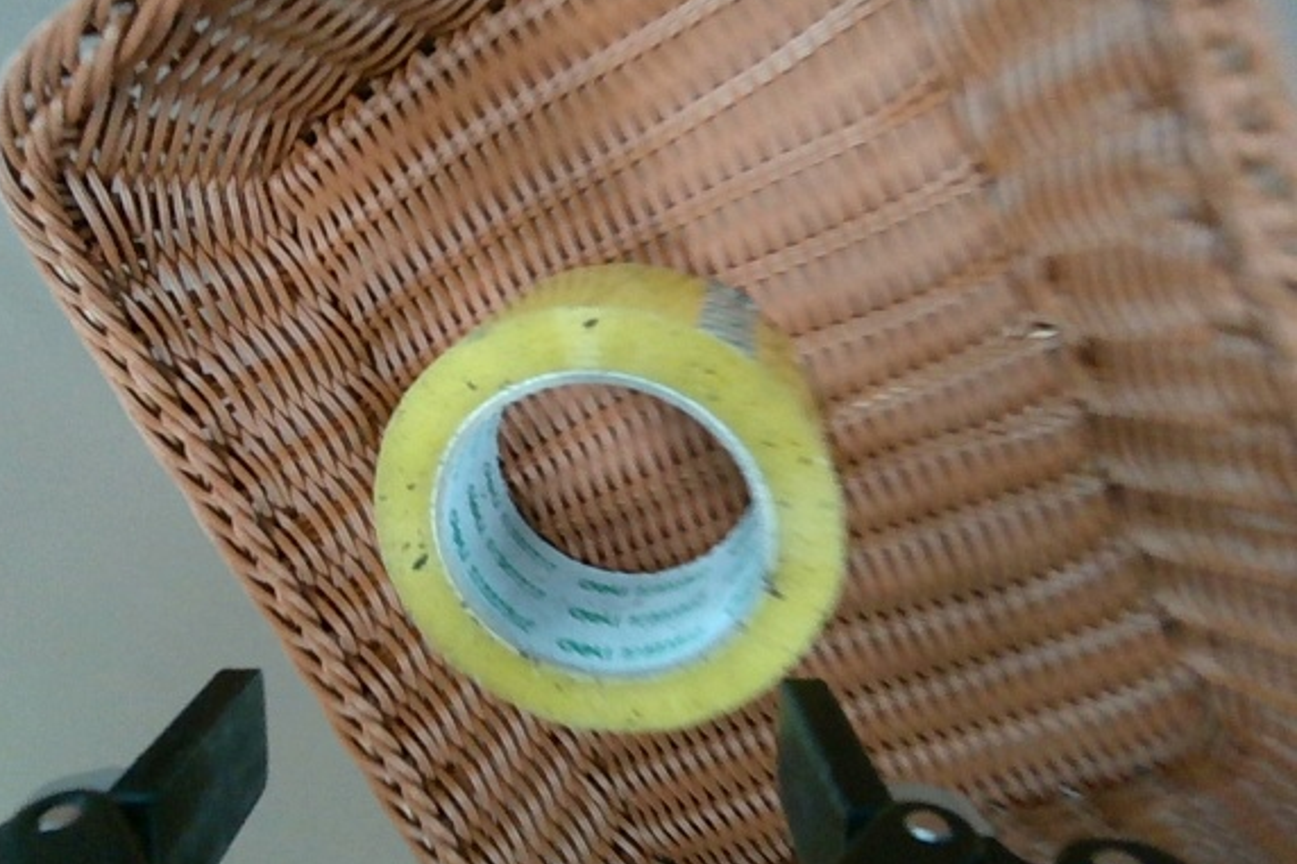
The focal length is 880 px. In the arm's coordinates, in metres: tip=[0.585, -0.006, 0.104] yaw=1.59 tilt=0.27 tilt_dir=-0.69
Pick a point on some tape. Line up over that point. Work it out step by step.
Tape: pixel (606, 497)
Where the gripper would land: (607, 498)
Offset right in the image ≈ -0.001 m
Offset up in the image ≈ 0.000 m
Image right, in the arm's axes = (cos(yaw), sin(yaw)) = (cos(1.59), sin(1.59)) = (-0.019, 1.000)
Image up, in the arm's axes = (-sin(yaw), cos(yaw)) = (-1.000, -0.019)
Move = offset right * image right + offset up * image up = -0.001 * (-0.019, 1.000) + 0.000 * (-1.000, -0.019) = (0.000, -0.001) m
Target = tip + move = (0.585, -0.006) + (0.000, -0.001) = (0.585, -0.007) m
Length of the move = sqrt(0.000^2 + (-0.001)^2) = 0.001 m
Already lined up (within 0.02 m)? 0.001 < 0.02, so yes
